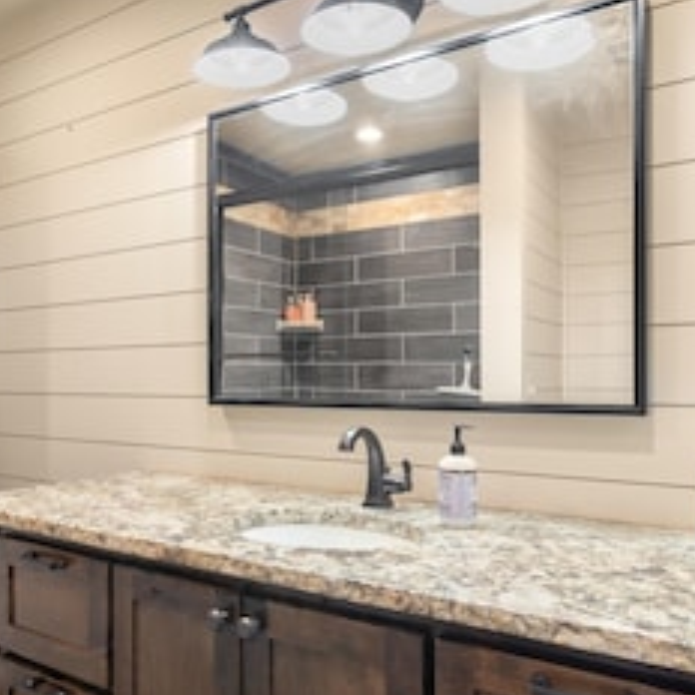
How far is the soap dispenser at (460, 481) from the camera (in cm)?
151.8
